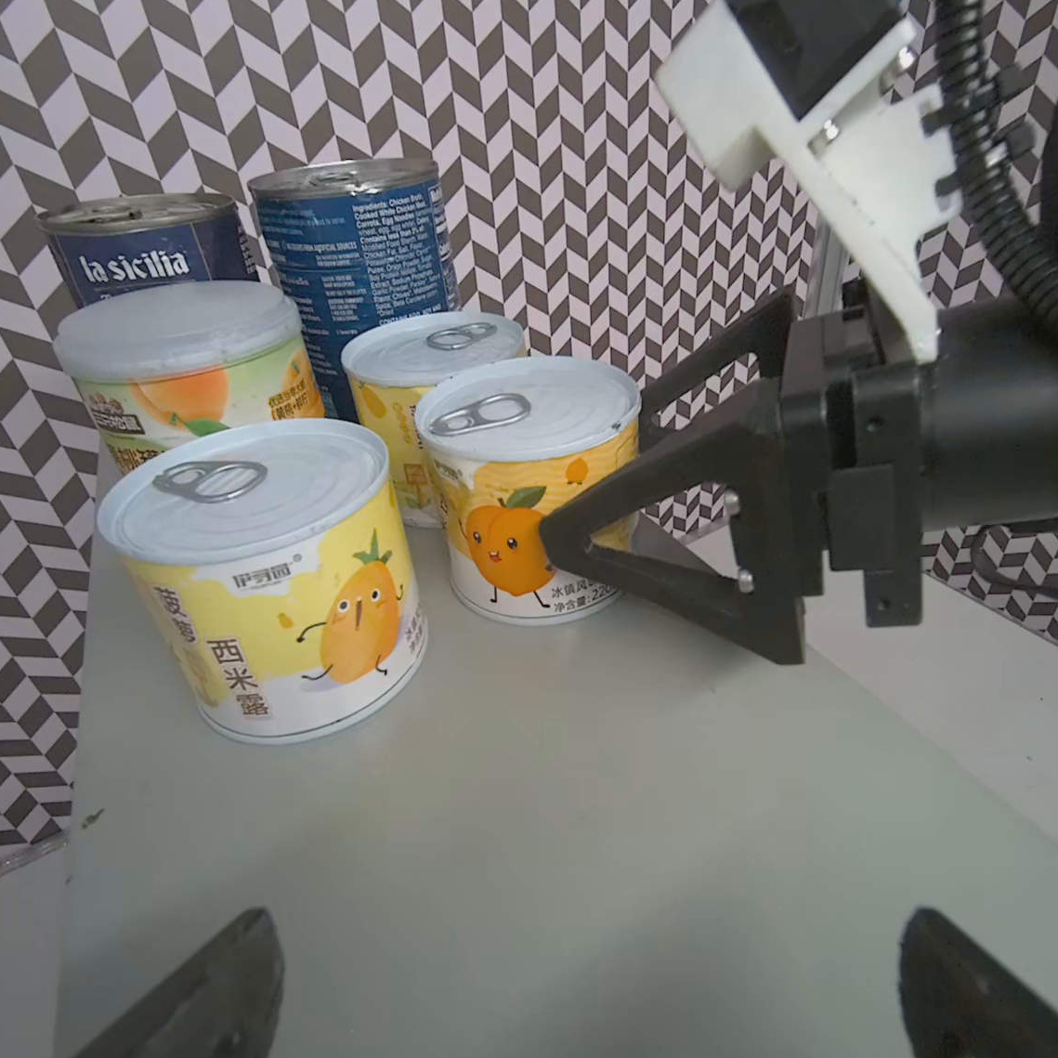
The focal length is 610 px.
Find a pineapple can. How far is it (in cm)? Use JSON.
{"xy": [407, 356], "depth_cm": 25.2}
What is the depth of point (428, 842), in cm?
15.8
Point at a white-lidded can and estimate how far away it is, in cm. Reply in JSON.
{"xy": [252, 526], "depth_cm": 16.0}
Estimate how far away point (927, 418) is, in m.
0.153
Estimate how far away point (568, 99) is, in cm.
55.7
